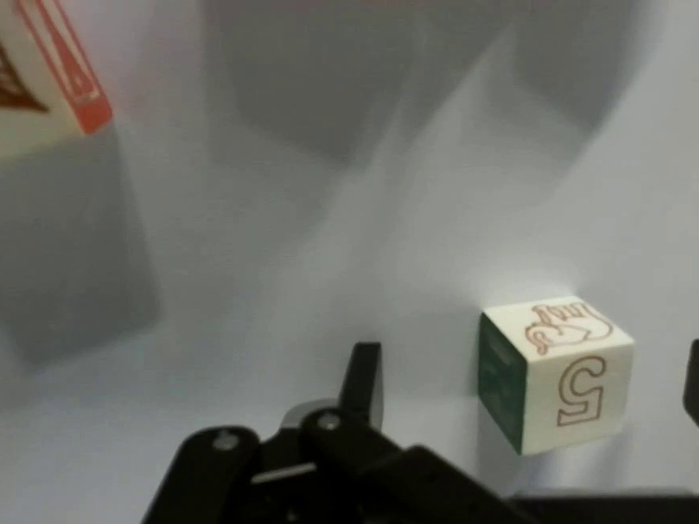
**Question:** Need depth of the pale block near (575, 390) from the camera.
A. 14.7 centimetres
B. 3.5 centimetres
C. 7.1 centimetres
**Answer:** A. 14.7 centimetres

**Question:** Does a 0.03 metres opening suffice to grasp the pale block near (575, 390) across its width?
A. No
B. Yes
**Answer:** A. No

